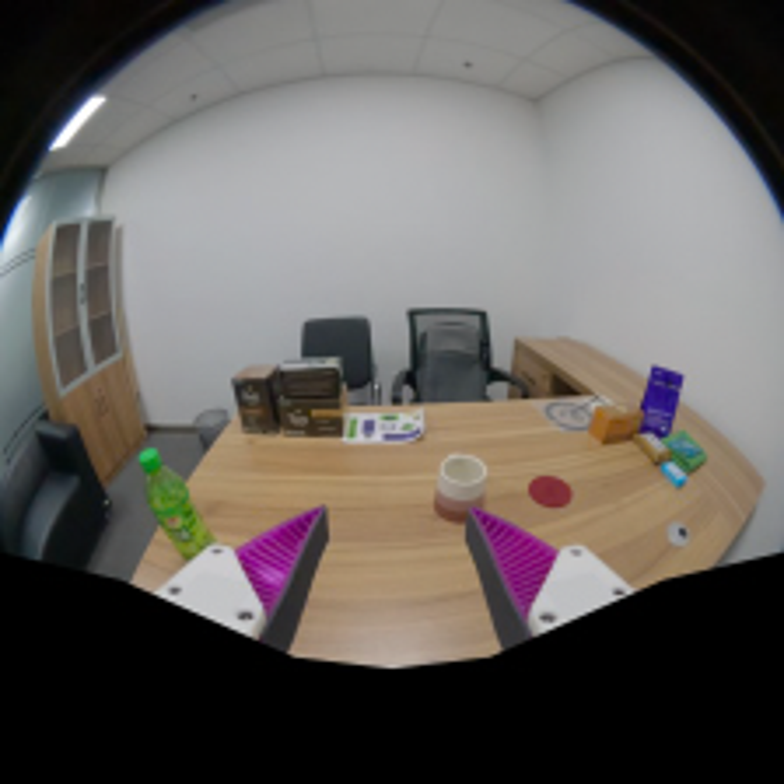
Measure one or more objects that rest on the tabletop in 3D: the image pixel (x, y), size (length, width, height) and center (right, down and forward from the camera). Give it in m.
white and brown mug: [463, 477]; [0.076, 0.074, 0.078]; [0.111, 0.157, 0.462] m

